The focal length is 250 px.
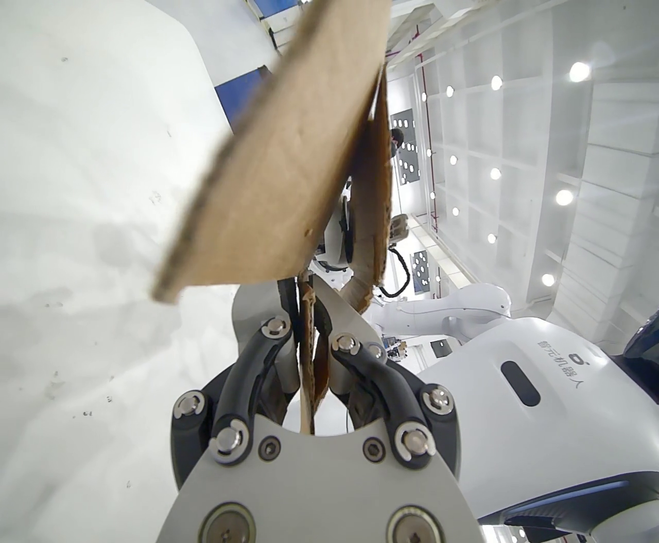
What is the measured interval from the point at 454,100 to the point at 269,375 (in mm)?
8056

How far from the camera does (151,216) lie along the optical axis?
30.7 cm

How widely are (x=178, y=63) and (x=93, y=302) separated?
498 millimetres

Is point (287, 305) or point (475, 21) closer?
point (287, 305)

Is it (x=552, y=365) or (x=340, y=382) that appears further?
(x=552, y=365)

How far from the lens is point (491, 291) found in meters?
0.535

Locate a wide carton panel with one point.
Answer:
(287, 169)

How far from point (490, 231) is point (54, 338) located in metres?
7.447

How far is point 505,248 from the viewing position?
5.725 m

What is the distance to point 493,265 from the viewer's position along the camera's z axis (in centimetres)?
619.8

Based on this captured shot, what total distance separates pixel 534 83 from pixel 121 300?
6412 mm

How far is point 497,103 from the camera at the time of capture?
479.3 cm

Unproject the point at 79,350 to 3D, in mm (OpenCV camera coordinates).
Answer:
(-202, 61, 194)

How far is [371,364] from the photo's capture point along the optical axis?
0.082 meters

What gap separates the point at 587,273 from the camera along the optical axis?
4.264m

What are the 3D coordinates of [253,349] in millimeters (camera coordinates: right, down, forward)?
(-23, 24, 84)

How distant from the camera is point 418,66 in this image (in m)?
6.427

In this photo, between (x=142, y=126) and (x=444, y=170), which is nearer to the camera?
(x=142, y=126)
